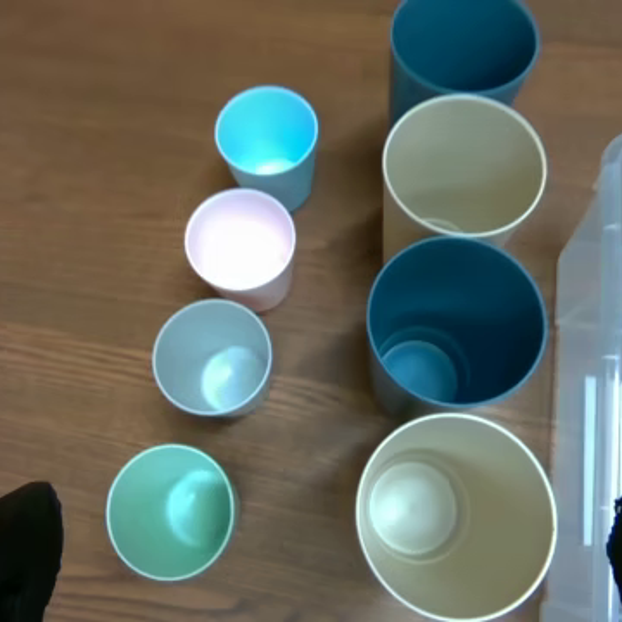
For the big blue cup at pixel column 455, row 310 to get to the mint cup at pixel column 171, row 493, it must be dragged across the image to the left.
Looking at the image, the mint cup at pixel column 171, row 493 is positioned relative to the big blue cup at pixel column 455, row 310 in this vertical direction: down.
